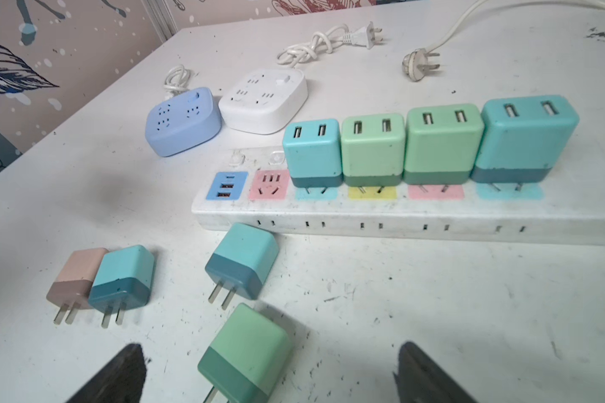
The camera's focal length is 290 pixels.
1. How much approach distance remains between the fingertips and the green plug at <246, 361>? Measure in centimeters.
Approx. 4.6 centimeters.
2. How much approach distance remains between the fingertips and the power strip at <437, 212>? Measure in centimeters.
Approx. 10.2 centimeters.
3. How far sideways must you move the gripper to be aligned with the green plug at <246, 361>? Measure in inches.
0.5 inches left.
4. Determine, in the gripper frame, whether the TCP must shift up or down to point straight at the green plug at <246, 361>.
Down.
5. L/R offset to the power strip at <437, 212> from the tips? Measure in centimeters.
11.3 centimeters right.
